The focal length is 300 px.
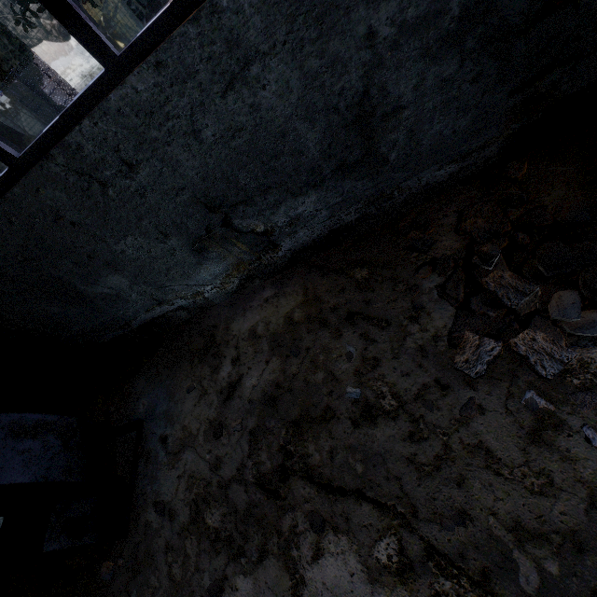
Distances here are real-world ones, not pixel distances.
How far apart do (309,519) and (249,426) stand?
112cm

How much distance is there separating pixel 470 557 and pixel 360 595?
34.9 inches

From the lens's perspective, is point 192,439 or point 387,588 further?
point 192,439

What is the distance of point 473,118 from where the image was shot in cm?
278

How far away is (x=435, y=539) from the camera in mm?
2207

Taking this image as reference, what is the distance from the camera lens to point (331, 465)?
9.16 ft

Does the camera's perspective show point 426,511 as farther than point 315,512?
No

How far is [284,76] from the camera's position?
90.7 inches

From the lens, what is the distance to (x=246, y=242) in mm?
3662

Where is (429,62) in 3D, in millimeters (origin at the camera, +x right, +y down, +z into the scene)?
(1036, -1862, 2359)

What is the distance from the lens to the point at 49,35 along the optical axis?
18250mm

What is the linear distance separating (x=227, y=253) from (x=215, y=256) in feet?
0.52

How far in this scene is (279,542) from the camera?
8.89 ft

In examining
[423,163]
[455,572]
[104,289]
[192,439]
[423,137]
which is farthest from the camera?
[104,289]

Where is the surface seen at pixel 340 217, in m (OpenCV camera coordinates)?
(0.49, -0.96, 3.55)

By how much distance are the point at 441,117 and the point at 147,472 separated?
523 centimetres

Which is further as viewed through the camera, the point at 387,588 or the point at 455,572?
the point at 387,588

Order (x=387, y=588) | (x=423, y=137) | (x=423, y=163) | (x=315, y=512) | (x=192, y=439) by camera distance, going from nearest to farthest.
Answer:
(x=387, y=588)
(x=315, y=512)
(x=423, y=137)
(x=423, y=163)
(x=192, y=439)

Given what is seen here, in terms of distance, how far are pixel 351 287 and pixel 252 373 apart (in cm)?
162

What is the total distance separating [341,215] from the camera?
11.6 feet

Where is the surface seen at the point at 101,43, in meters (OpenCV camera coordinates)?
(-1.34, -1.74, 2.03)

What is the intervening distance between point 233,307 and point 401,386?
263 cm

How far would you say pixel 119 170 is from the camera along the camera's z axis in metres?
2.72
